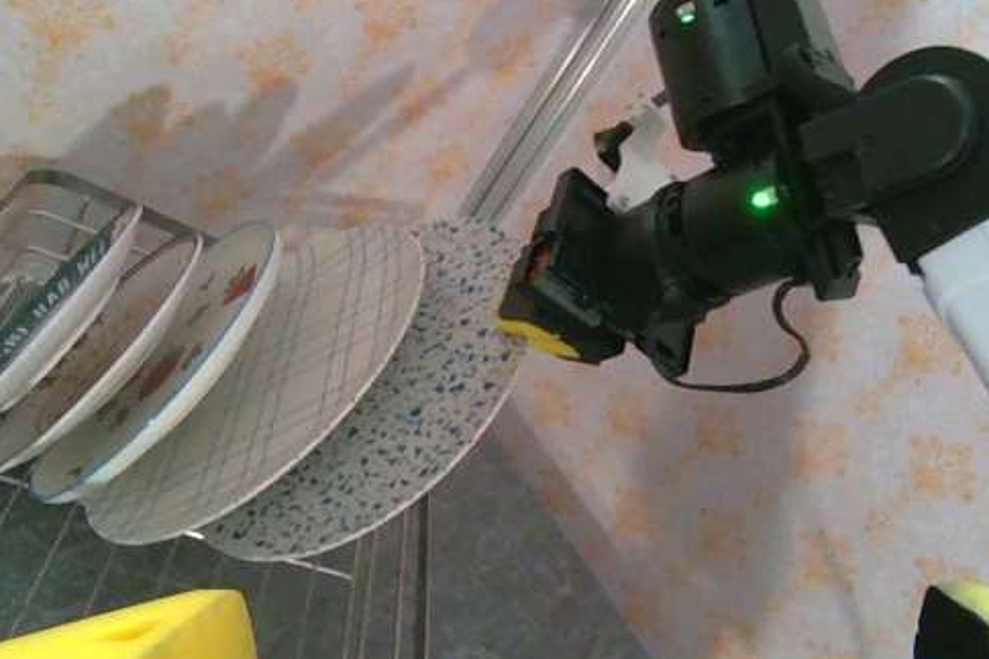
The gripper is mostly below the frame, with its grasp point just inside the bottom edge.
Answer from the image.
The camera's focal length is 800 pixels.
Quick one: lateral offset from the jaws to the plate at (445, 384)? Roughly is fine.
Left: 8cm.

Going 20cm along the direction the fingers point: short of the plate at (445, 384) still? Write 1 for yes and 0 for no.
1

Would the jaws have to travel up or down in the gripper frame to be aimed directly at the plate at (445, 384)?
Down.

